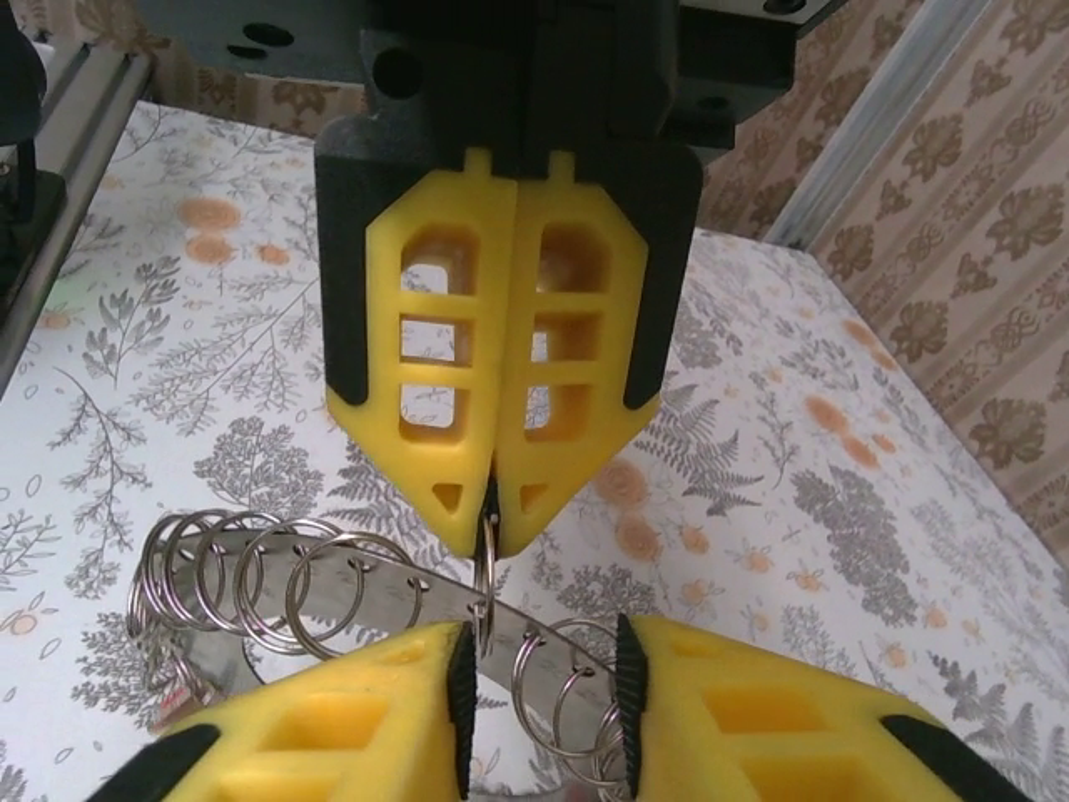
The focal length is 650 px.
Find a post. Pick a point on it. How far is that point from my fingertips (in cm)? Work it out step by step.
Where the fingertips would meet: at (547, 649), depth ≈ 9.3 cm
Post: at (869, 151), depth ≈ 75.1 cm
Forward = object depth - fingertip depth = 75.1 - 9.3 = 65.8 cm
Right of the fingertips ≈ 38.3 cm
Down from the fingertips ≈ -32.5 cm
Distance = √(forward² + right² + down²) = √(65.8² + 38.3² + (-32.5)²) = 82.8 cm
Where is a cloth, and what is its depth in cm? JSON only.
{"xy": [752, 451], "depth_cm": 47.3}
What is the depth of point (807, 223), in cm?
82.1
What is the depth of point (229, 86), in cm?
58.9
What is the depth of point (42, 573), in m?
0.257
